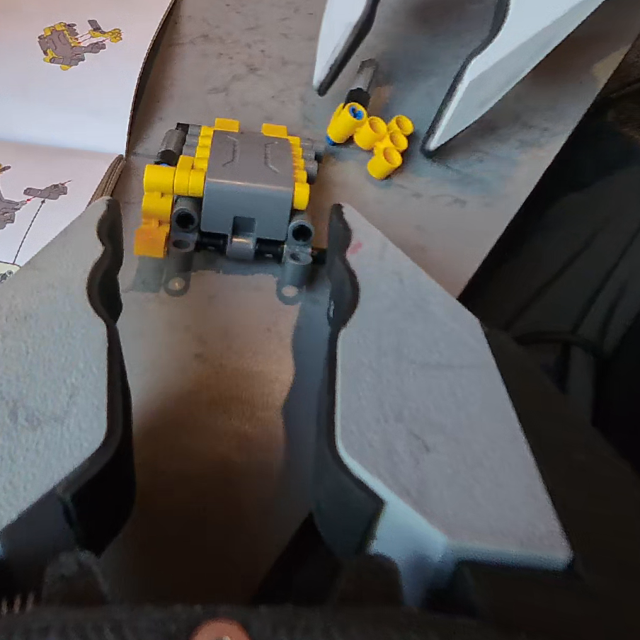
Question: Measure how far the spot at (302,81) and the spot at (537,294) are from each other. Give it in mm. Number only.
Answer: 170

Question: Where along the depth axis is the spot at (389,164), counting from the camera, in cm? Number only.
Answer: 17.9

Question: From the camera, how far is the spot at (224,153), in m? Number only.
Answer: 0.157

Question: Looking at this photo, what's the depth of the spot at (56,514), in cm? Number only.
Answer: 6.5

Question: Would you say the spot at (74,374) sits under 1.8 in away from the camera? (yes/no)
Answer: No

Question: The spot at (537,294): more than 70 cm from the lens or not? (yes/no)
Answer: No

